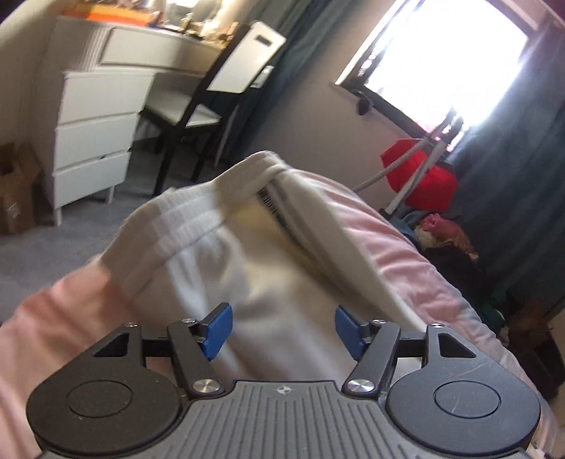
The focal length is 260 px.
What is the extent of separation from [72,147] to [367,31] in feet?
5.95

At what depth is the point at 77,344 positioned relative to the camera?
13.5cm

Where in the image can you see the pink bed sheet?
(406,254)

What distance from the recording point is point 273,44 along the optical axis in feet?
3.40

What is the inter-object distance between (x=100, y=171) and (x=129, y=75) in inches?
16.46

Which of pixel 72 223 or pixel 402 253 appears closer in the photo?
pixel 402 253

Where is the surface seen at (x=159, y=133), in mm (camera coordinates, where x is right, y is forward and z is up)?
(-868, 1557, 778)

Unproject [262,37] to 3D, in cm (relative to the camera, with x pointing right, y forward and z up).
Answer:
(-10.5, 91.0, 93.7)

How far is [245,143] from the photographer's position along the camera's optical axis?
6.019 ft

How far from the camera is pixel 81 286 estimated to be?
17.4 centimetres

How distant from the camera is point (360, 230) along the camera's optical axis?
47.0 cm

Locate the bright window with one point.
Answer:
[448,60]

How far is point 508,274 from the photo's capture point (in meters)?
1.37

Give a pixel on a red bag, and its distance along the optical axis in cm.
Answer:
(436, 185), 117.6 cm

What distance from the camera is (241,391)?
0.06 meters

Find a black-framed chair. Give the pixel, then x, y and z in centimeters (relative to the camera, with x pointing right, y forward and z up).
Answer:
[212,99], at (-51.6, 161.0, 103.7)

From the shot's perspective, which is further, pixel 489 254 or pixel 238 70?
pixel 489 254

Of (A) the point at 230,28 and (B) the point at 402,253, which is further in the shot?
(A) the point at 230,28

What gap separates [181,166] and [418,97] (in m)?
1.65

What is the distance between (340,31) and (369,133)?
0.78 m

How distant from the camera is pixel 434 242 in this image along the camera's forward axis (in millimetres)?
1257

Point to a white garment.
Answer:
(226, 226)
